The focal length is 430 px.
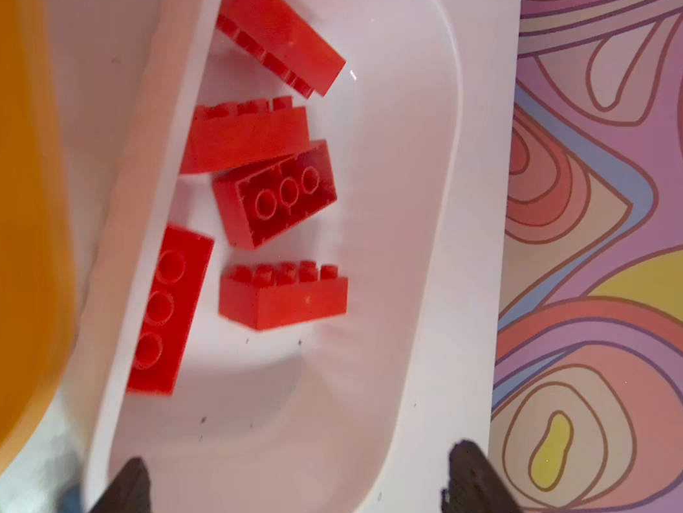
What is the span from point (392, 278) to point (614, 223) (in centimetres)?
35.2

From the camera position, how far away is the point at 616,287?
50.4 cm

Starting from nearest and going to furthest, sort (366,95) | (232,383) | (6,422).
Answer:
(6,422)
(232,383)
(366,95)

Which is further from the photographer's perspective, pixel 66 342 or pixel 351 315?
pixel 351 315

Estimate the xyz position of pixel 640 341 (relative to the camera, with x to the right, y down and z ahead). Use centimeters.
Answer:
(28.7, 7.7, 49.5)

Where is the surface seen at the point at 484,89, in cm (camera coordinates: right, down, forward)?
(12.6, -14.3, 42.3)

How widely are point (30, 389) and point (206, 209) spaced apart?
0.117 m

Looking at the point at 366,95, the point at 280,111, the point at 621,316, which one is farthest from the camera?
the point at 621,316

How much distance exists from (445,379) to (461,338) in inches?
1.61

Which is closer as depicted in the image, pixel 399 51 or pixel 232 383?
pixel 232 383

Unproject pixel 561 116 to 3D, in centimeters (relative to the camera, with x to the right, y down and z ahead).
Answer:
(23.2, -14.4, 52.0)

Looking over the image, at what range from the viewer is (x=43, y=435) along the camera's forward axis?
157mm

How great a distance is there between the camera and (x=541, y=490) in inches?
22.37

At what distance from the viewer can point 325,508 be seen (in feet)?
0.692

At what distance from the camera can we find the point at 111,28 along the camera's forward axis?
0.511ft

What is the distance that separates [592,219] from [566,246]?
0.118ft

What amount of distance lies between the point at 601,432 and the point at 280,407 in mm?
413

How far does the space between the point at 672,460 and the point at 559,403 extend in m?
0.097

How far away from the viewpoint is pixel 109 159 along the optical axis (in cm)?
16.2

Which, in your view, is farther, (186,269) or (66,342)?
(186,269)

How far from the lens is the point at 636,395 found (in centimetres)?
50.1

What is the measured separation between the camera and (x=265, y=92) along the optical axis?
22.0 centimetres

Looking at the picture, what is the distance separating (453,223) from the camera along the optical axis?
15.94 inches
